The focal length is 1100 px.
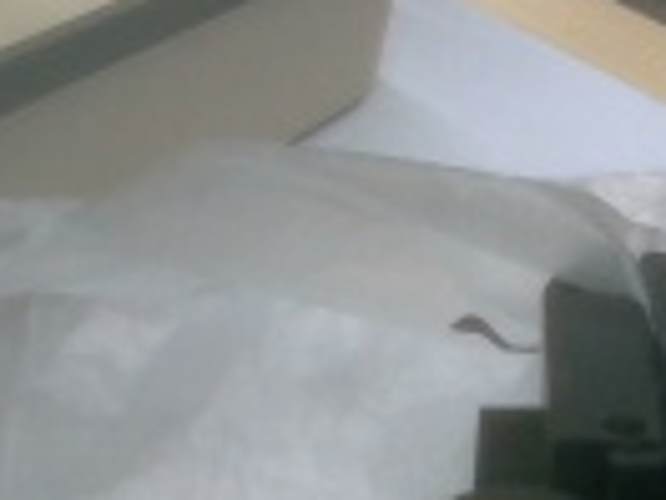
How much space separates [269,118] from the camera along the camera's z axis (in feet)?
1.237

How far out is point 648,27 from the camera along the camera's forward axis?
0.523 meters

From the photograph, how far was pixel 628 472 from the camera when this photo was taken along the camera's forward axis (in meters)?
0.077

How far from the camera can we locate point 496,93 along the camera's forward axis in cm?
44.0

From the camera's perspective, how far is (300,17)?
1.166 feet

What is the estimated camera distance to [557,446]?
0.264 ft

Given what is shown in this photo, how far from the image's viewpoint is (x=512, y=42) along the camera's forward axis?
0.469 metres

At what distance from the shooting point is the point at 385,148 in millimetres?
408
